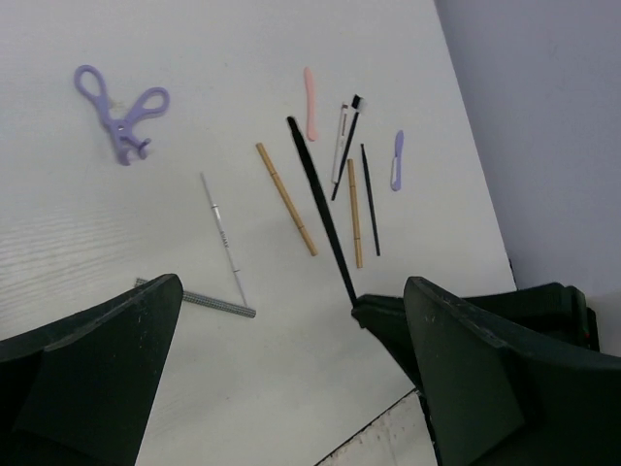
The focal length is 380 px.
distance gripper fingertips→the tan wooden stick at [294, 214]?
Answer: approx. 316 mm
To get my fingers lined up with the slim black stick at [365, 165], which way and how far do I move sideways?
Answer: right: 87 mm
How far forward until the jaws are level with the slim black stick at [365, 165]?
Answer: approx. 345 mm
